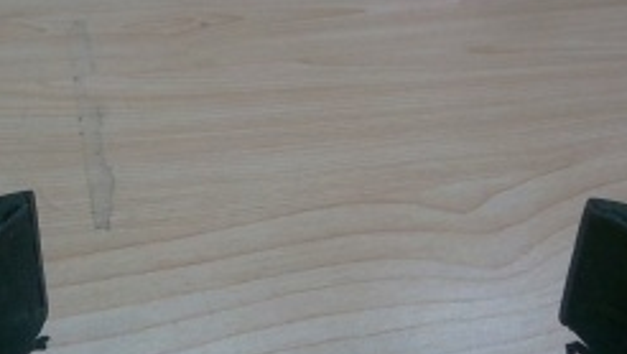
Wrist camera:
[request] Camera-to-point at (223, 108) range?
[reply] approx. 23.3 centimetres
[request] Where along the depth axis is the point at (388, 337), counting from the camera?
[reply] approx. 15.6 centimetres
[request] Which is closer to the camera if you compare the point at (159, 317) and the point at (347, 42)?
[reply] the point at (159, 317)
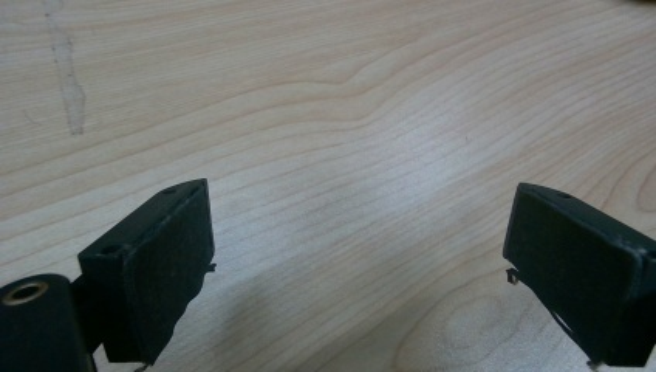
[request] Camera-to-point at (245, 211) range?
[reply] approx. 13.2 centimetres
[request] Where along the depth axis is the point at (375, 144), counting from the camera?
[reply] approx. 15.1 centimetres
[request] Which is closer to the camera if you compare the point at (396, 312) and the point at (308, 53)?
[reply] the point at (396, 312)
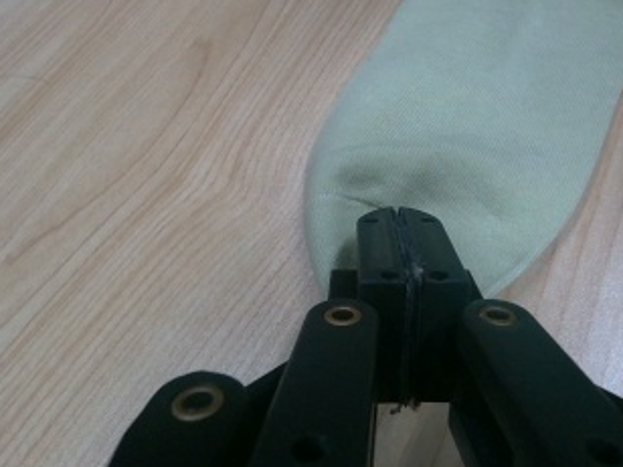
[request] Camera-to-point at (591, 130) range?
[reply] approx. 11.7 centimetres
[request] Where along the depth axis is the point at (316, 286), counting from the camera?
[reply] approx. 11.1 centimetres
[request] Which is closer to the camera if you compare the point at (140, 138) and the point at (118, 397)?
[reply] the point at (118, 397)
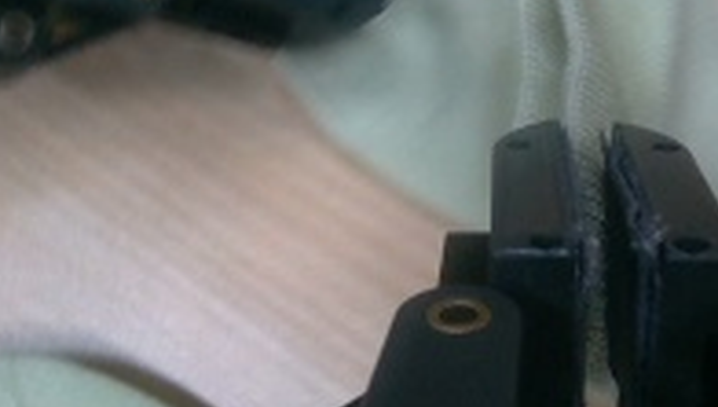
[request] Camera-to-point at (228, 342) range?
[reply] approx. 17.2 centimetres
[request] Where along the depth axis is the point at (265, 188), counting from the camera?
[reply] approx. 17.8 centimetres
